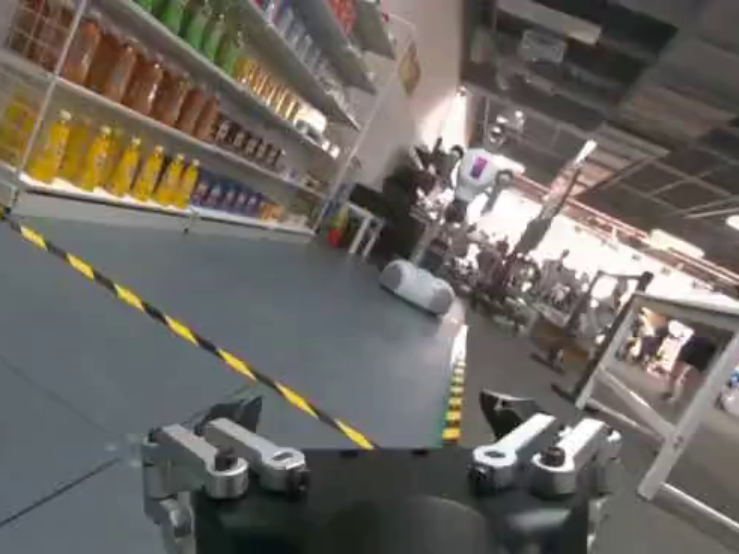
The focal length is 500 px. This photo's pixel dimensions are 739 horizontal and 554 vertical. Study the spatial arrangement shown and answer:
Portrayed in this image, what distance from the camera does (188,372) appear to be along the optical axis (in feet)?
3.817

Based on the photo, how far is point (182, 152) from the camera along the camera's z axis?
95.26 inches

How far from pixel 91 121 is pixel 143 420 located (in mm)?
1315

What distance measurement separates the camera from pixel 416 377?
85.65 inches

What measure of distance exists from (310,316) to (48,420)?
1.497m

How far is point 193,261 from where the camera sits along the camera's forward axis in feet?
7.070

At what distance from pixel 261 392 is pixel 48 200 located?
3.563 ft

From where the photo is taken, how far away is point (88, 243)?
1.673m

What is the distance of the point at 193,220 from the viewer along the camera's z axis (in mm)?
2712

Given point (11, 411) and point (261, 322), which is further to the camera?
point (261, 322)

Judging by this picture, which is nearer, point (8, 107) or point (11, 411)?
point (11, 411)

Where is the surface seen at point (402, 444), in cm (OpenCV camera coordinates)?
(9.3, 47.5, 140.7)

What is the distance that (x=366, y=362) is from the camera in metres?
2.026

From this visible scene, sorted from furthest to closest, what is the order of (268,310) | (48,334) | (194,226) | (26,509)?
1. (194,226)
2. (268,310)
3. (48,334)
4. (26,509)

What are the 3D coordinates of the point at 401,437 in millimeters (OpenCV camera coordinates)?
(91, 468, 1450)

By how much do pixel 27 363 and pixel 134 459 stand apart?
0.298 metres

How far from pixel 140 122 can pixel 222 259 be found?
0.738 m

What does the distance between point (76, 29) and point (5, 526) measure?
159.0 centimetres

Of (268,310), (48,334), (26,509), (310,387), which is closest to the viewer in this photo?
(26,509)

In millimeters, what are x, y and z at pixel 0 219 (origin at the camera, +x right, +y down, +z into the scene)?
(-1147, -180, 1499)

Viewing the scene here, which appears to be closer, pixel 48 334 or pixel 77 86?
pixel 48 334

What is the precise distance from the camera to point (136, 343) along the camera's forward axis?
116.4 centimetres

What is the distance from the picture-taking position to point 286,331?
1.858 m
